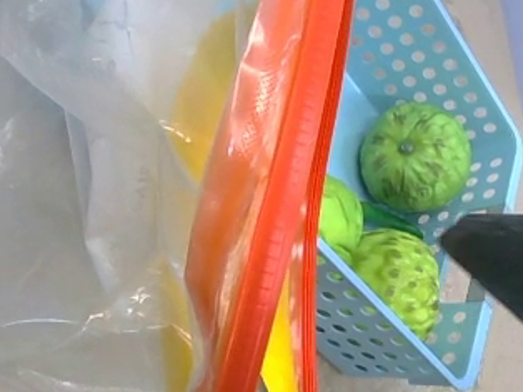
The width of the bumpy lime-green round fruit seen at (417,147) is 7.2 cm.
